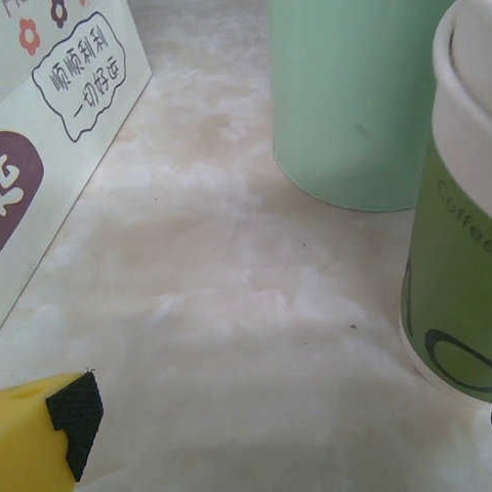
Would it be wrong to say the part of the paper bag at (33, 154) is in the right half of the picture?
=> Yes
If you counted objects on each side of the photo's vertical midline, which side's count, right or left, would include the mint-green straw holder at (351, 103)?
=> Right
